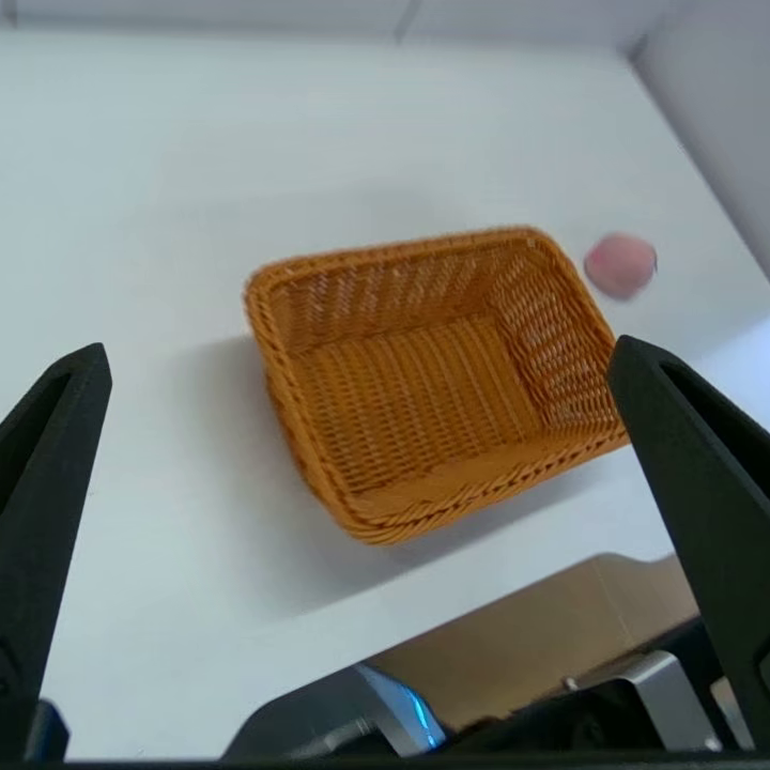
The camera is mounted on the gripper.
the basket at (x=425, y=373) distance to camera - 57.8 centimeters
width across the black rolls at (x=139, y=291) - no black rolls visible
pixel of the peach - (x=621, y=265)
